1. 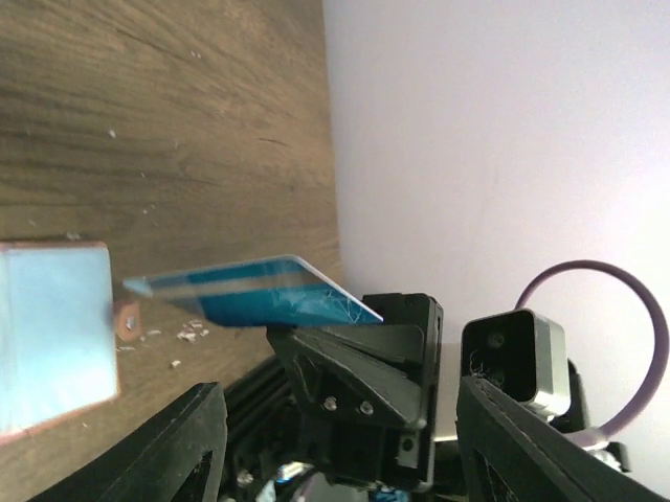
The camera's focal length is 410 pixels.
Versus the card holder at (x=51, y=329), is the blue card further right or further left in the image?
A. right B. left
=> A.
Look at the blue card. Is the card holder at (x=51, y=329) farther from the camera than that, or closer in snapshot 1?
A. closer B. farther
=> B.
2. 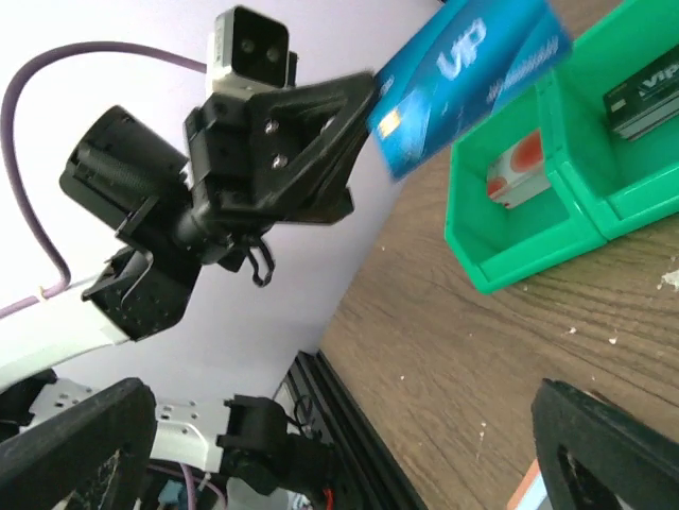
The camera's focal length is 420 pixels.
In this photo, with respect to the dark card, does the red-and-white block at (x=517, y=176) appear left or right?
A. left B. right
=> A.
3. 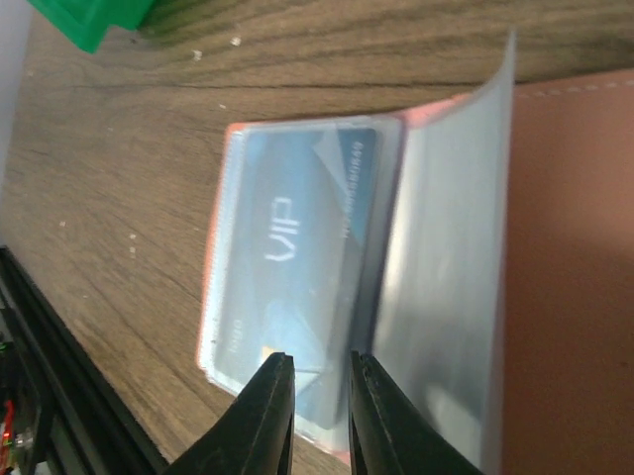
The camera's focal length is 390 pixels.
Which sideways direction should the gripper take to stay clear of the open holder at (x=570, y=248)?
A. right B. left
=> B.
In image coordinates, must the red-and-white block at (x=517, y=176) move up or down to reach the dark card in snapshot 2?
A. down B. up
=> B.
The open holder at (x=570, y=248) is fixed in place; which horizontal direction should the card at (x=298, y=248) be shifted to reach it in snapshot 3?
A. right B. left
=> A.
